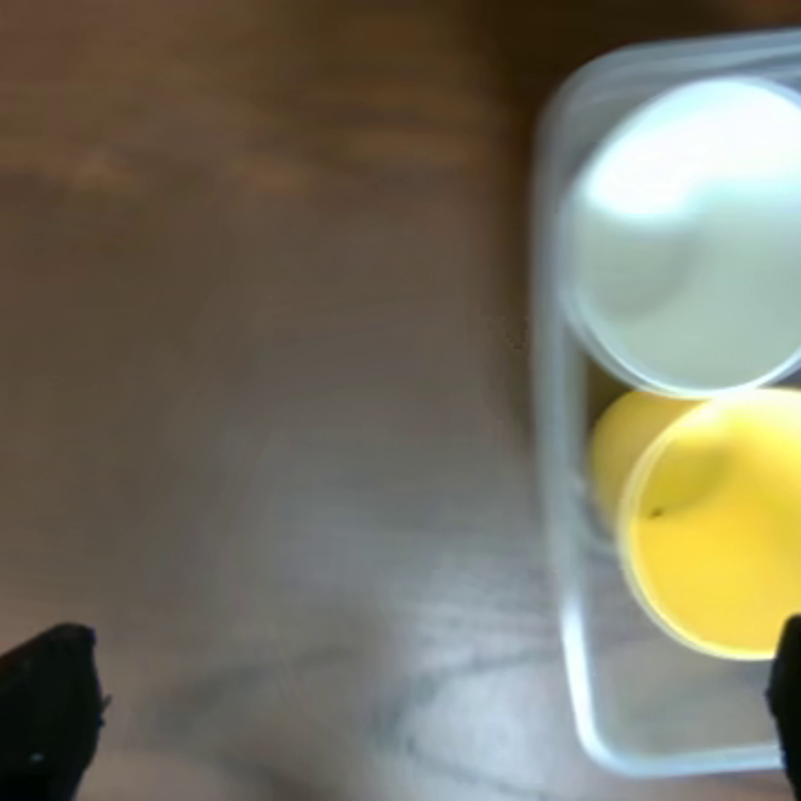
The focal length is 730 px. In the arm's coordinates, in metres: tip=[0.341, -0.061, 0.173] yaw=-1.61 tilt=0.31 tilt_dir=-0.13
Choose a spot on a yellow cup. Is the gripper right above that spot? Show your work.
Yellow cup: at (762, 523)
Where the gripper would land: (405, 422)
Gap right in the picture ~ 0.112 m
Gap up in the picture ~ -0.023 m
Picture right, in the arm's axes = (cos(yaw), sin(yaw)) = (cos(-1.61), sin(-1.61)) = (-0.039, -0.999)
Picture up, in the arm's axes = (-sin(yaw), cos(yaw)) = (0.999, -0.039)
Move = gap right * picture right + gap up * picture up = 0.112 * (-0.039, -0.999) + (-0.023) * (0.999, -0.039) = (-0.027, -0.111) m
New position = tip + move = (0.341, -0.061) + (-0.027, -0.111) = (0.314, -0.172) m
Distance to move = sqrt((-0.027)**2 + (-0.111)**2) = 0.114 m
Lined up (within 0.02 m)? 0.114 >= 0.02, so no
